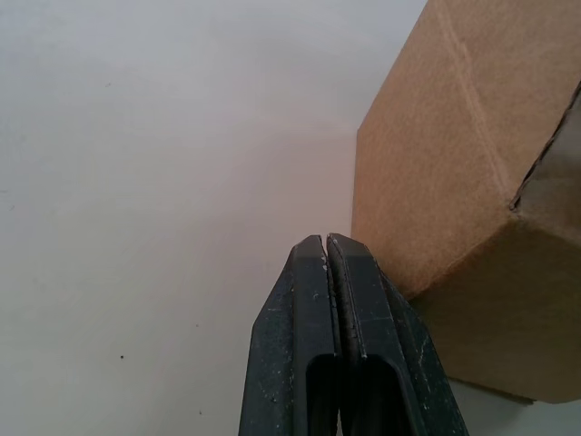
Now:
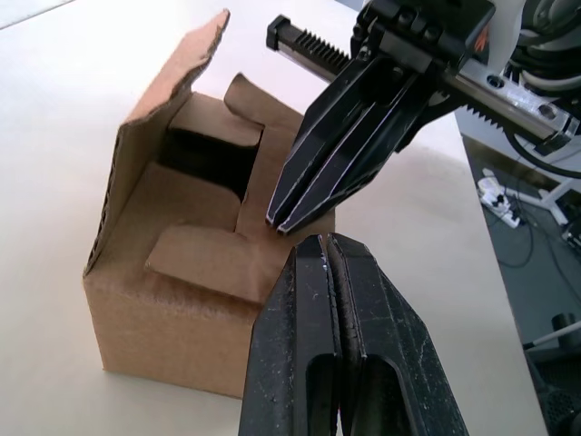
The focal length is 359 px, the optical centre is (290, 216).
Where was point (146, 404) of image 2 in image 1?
hidden
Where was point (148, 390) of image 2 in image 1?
hidden
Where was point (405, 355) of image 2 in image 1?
on the gripper
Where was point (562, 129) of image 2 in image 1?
out of view
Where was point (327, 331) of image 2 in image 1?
on the gripper
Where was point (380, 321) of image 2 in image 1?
on the gripper
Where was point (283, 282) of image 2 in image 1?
on the gripper
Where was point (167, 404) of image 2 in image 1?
hidden
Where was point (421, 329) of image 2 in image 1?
on the gripper
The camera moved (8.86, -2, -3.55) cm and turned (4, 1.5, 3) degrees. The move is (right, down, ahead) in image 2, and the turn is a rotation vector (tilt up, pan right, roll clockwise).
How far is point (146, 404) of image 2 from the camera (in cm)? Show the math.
Same point in image 1: hidden, so can't triangulate
Depth by eye ~ 13.0 cm
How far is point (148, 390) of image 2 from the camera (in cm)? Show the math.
Same point in image 1: hidden, so can't triangulate
Depth by eye ~ 13.4 cm
